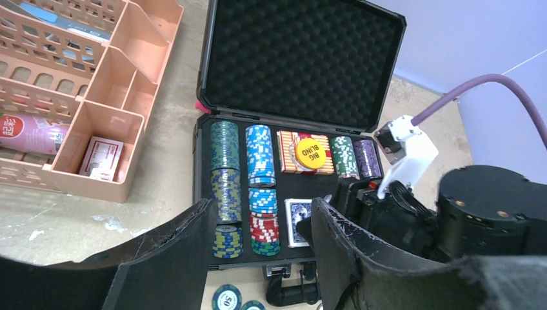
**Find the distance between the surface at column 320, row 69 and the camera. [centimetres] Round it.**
46 centimetres.

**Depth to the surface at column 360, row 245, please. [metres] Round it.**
0.08 metres.

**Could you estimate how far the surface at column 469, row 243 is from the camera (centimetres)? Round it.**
18 centimetres.

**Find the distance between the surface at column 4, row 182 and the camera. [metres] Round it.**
0.30 metres.

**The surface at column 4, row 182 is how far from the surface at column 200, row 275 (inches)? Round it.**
13 inches.

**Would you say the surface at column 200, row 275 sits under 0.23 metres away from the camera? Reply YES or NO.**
YES.

